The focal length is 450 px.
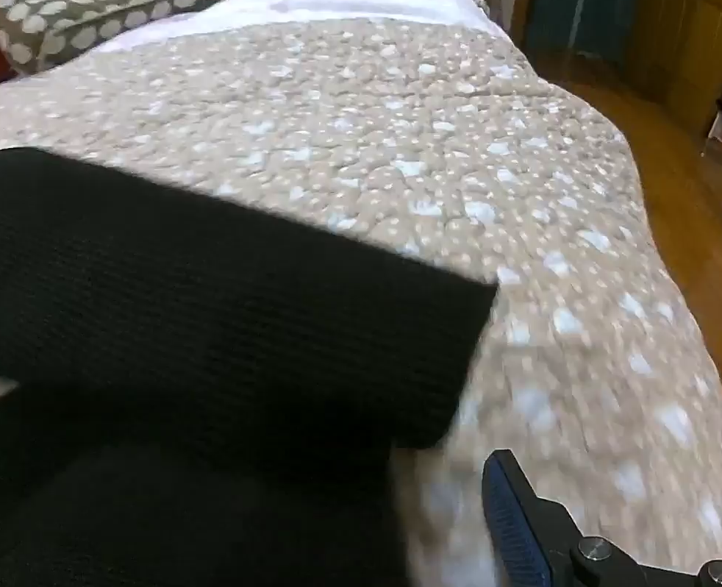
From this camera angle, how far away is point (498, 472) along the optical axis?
0.100 m

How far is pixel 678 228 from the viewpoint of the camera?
1032 mm

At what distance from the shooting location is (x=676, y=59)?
5.233ft

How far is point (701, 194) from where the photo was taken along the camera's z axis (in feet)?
3.752

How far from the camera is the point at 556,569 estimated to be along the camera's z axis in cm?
6.5

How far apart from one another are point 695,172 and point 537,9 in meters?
1.214

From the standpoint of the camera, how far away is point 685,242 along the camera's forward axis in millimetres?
999

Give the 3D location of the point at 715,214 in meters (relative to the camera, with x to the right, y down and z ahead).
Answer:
(1.095, -0.282, 1.088)

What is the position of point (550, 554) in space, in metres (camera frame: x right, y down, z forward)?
(0.035, 0.047, 0.069)

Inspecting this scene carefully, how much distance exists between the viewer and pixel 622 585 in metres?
0.057

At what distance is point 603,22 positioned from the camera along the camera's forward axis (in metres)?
1.851

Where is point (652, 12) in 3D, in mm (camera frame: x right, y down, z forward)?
(1521, -1567, 1715)

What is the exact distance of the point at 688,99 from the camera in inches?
60.07

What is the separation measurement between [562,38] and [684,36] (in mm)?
662
